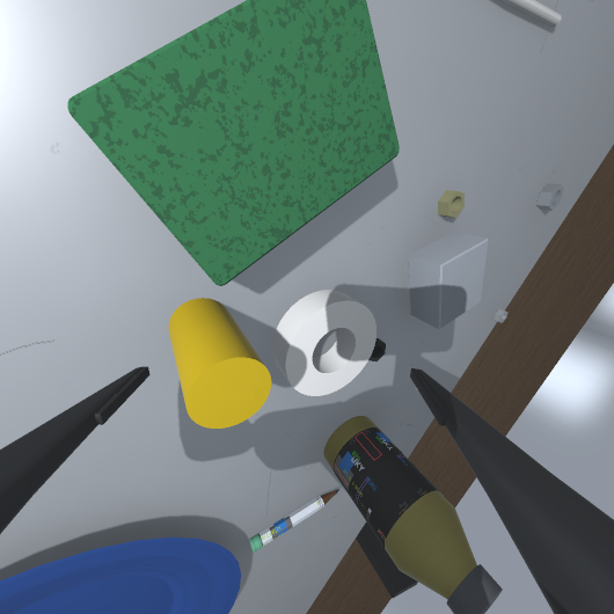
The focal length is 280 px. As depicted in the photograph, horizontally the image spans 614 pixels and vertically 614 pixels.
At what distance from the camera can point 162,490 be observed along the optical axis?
0.573 ft

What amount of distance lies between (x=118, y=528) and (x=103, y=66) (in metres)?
0.229

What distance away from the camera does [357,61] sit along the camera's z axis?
10.5cm

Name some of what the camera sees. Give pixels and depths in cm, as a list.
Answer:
- pencil (290, 520): 24.7 cm
- sponge (249, 122): 9.6 cm
- nut (378, 350): 21.8 cm
- cylinder (216, 365): 9.4 cm
- bottle (410, 518): 17.5 cm

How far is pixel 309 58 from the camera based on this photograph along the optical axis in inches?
3.82

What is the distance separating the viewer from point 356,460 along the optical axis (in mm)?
215

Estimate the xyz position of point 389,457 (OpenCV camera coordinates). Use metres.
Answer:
(0.062, 0.113, 0.210)

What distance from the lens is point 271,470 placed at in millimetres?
219

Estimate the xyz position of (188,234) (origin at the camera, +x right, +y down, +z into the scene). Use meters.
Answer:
(-0.041, -0.025, 0.100)

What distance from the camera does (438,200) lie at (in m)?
0.194

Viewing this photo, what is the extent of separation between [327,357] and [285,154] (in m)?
0.129

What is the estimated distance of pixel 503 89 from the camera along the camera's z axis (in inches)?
7.26

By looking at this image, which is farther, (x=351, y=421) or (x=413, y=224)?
(x=351, y=421)

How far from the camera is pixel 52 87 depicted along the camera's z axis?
92 millimetres

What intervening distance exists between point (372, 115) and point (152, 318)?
0.130 metres

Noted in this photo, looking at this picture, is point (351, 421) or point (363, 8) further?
point (351, 421)

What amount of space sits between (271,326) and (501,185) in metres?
0.210

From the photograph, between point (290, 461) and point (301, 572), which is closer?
point (290, 461)
